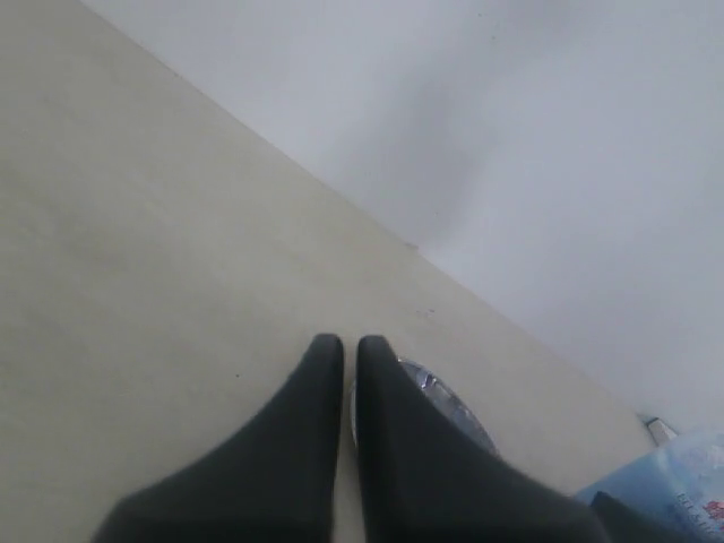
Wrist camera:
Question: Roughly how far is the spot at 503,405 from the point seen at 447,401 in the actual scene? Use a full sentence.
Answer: Measured in 3D, the distance from the spot at 503,405 to the point seen at 447,401 is 14.6cm.

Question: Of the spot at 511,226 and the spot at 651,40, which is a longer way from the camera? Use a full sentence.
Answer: For the spot at 511,226 versus the spot at 651,40, the deeper object is the spot at 511,226.

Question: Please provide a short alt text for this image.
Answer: A dark gripper is positioned above a beige surface beside a pale wall, with a shiny rounded object partly hidden behind it.

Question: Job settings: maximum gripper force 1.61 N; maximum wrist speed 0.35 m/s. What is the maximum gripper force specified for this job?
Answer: 1.61 N

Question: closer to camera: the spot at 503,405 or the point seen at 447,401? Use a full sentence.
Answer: Checking the spot at 503,405 against the point seen at 447,401, the one with less depth is the point seen at 447,401.

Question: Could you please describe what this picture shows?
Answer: The picture shows a tilted view of a plain beige surface meeting a pale wall, with two dark gripper fingers in the foreground, a shiny silvery object partly behind them, and a light blue item at the lower right.

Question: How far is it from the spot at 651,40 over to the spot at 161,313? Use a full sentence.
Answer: A string stretched from the spot at 651,40 to the spot at 161,313 would measure 57.0cm.

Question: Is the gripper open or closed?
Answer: Nearly or fully closed.

